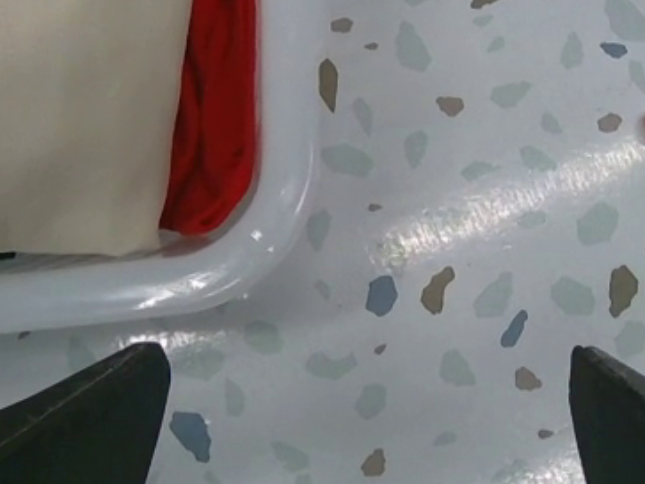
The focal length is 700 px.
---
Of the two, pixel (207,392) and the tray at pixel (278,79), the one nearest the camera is the tray at pixel (278,79).
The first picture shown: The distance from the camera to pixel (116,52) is 17.5 centimetres.
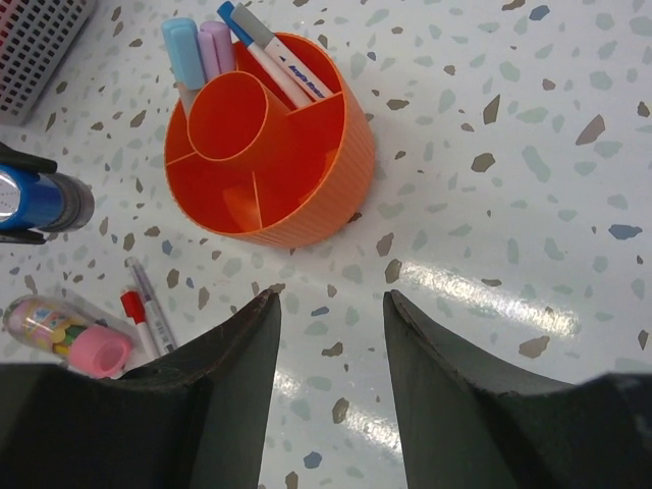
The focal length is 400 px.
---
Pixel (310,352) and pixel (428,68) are 26.5 centimetres apart.
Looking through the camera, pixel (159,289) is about 39.3 centimetres away.
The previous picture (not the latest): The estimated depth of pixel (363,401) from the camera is 26.7 centimetres.
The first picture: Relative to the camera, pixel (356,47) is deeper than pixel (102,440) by 16.5 centimetres.
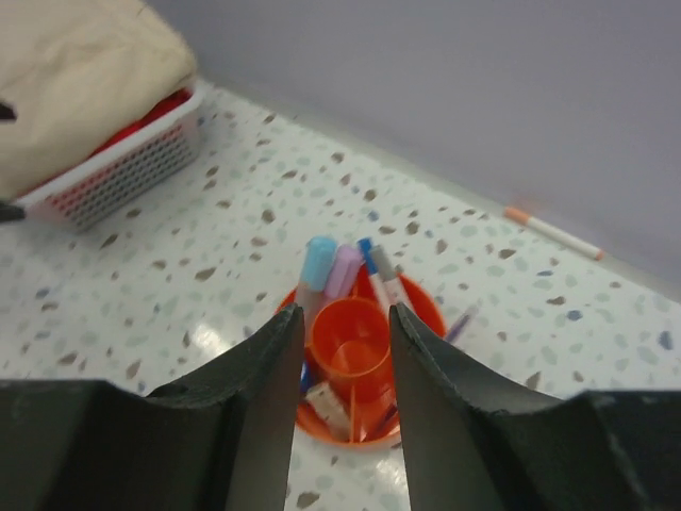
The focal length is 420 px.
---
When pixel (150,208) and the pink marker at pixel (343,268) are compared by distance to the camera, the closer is the pink marker at pixel (343,268).
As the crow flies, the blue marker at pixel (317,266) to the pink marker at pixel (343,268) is 2.1 centimetres.
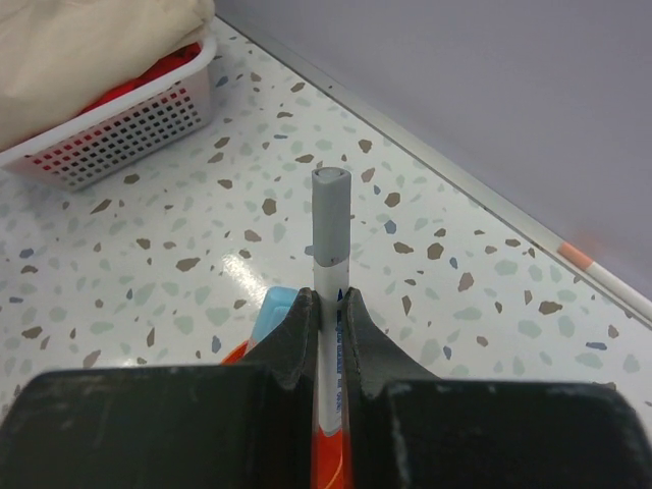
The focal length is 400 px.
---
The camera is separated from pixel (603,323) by 34.2 centimetres.
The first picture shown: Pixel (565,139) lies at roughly 27.4 centimetres from the camera.
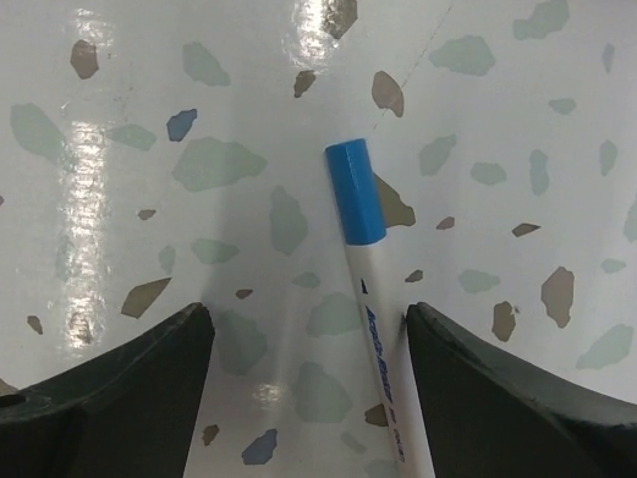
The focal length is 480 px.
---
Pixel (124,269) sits 14.7 centimetres from the camera.
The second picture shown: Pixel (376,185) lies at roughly 34.4 centimetres from the camera.
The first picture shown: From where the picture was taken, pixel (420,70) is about 28.2 centimetres away.
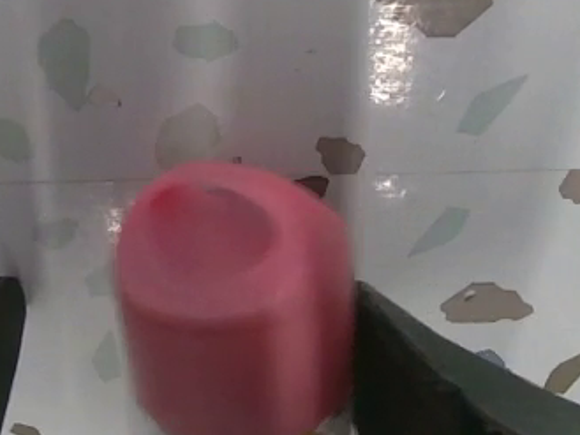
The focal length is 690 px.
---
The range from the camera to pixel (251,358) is 11.4 centimetres.
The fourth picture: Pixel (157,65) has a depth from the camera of 39.1 centimetres.
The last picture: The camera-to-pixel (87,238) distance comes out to 14.1 centimetres.
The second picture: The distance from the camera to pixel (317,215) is 27.2 centimetres.
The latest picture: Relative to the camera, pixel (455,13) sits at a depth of 12.5 centimetres.
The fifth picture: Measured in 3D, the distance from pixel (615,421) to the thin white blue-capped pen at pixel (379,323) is 9.8 centimetres.
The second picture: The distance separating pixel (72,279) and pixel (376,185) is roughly 34.1 centimetres.
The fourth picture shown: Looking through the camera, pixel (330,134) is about 46.1 centimetres away.
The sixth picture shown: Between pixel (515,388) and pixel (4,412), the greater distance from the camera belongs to pixel (4,412).
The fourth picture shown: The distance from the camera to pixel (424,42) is 36.0 centimetres.
